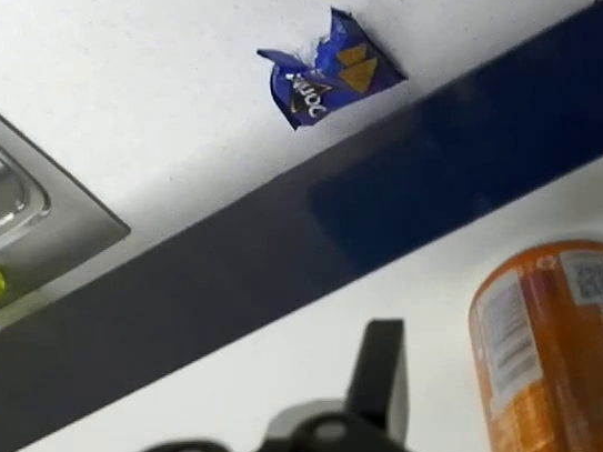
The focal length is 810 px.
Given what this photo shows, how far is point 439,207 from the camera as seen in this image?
0.748ft

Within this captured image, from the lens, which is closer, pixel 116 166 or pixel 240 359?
pixel 240 359

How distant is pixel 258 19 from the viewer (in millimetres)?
882

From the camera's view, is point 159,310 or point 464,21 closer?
point 159,310

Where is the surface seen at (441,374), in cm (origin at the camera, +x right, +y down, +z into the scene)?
(4.4, 4.7, 25.4)

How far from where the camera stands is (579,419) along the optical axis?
6.80 inches

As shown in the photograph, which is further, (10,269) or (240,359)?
(10,269)

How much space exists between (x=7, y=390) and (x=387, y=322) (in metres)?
0.196

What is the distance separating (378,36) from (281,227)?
2.145 ft

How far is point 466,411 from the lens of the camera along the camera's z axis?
0.265 meters

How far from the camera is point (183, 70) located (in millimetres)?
924

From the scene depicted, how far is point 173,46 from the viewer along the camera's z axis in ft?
2.970

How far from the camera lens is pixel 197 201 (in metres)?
1.042

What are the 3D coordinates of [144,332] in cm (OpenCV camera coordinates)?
(-4.9, 3.4, 27.5)

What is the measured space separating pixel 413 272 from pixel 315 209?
5.0 cm

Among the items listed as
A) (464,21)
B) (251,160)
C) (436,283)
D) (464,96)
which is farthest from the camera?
(251,160)

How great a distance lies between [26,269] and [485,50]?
623 mm

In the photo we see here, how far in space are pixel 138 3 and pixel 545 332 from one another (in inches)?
29.87

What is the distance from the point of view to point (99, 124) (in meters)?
0.973

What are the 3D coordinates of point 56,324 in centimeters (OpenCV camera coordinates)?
(-8.6, 3.6, 31.5)

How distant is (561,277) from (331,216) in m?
0.079

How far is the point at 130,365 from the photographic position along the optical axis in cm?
26.8

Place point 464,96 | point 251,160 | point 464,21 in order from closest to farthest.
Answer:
point 464,96 < point 464,21 < point 251,160
